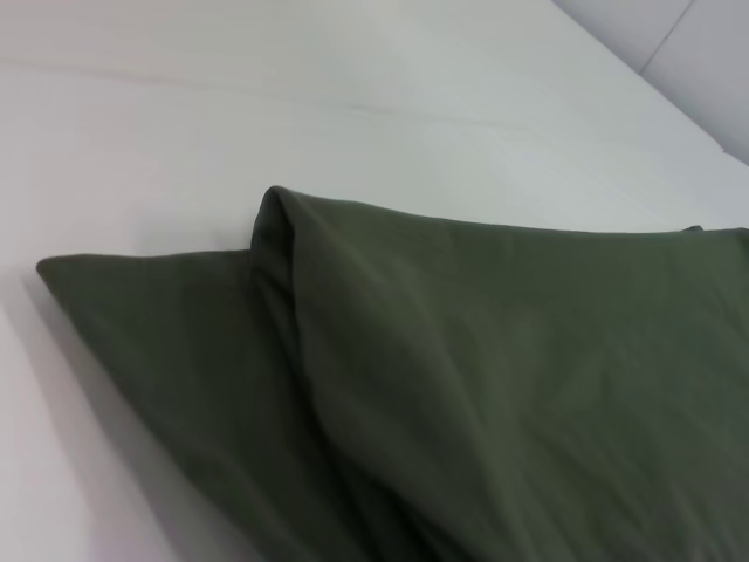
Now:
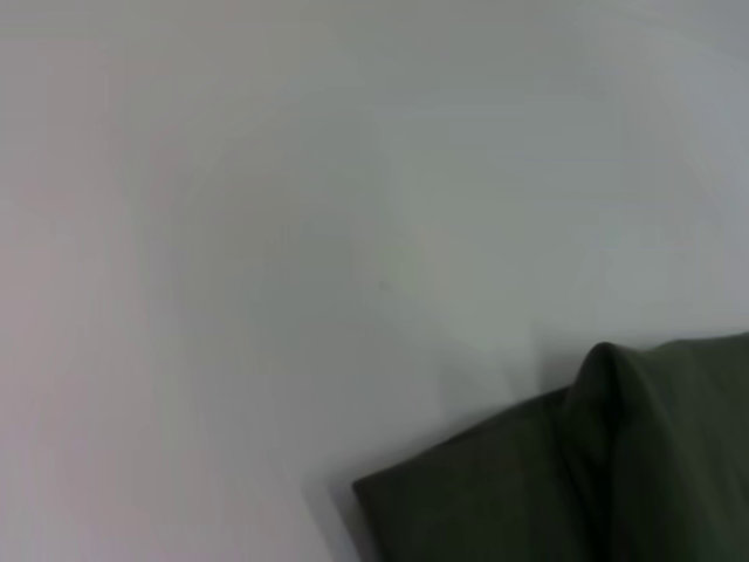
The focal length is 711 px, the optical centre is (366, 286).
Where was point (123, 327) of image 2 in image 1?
out of view
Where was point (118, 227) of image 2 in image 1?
out of view
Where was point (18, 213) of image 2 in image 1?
out of view
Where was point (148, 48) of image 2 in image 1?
out of view
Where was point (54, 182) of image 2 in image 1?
out of view
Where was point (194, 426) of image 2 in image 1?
out of view
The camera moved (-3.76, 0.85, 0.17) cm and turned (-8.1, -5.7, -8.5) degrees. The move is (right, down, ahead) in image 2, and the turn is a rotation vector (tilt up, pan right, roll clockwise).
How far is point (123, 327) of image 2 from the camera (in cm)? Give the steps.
Same point in image 1: out of view, so can't triangulate
Estimated depth ≈ 20.2 cm
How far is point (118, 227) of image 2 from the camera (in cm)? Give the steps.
Same point in image 1: out of view, so can't triangulate
Estimated depth ≈ 22.0 cm
